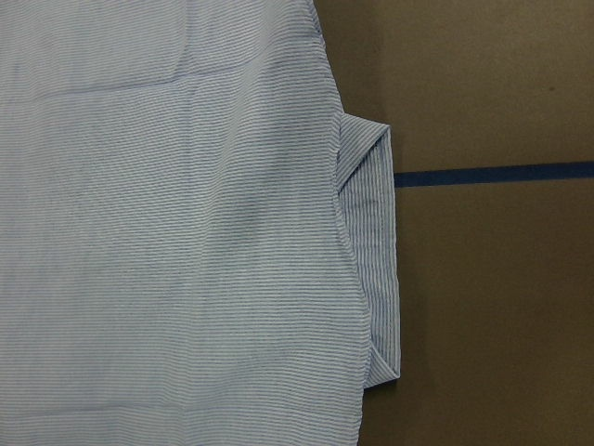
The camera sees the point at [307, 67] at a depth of 0.304 m.
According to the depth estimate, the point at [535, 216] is 0.265 m from the camera.
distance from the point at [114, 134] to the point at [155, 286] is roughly 0.136 m
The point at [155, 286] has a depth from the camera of 0.337 m.
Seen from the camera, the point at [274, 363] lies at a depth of 0.305 m.
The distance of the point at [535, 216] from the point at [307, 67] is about 0.180 m.
